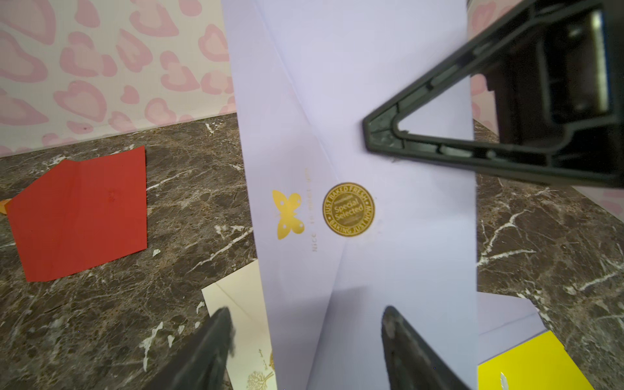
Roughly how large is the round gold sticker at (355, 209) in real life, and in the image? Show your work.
Actual size ≈ 2.4 cm
Edge pixels: (323, 209), (374, 209)
Size in the image = 374 − 323 = 51 px
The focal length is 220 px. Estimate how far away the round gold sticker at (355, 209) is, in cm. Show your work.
Depth = focal length × actual size / size in the image = 220 × 2.4 / 51 = 10.4 cm
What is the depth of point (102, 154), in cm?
40.3
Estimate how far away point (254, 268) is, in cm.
29.7
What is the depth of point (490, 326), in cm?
27.2
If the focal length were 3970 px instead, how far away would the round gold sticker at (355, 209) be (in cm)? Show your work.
Depth = focal length × actual size / size in the image = 3970 × 2.4 / 51 = 186.8 cm
